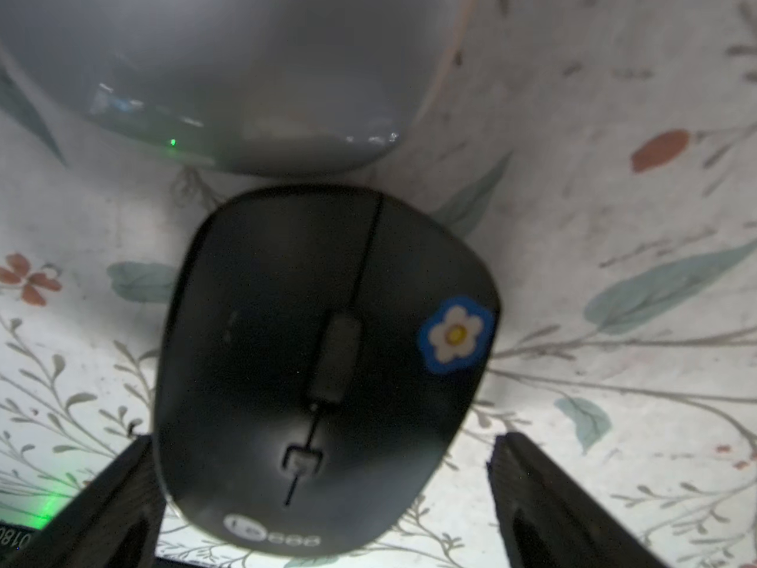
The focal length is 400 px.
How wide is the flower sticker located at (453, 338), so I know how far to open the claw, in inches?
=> 0.5 in
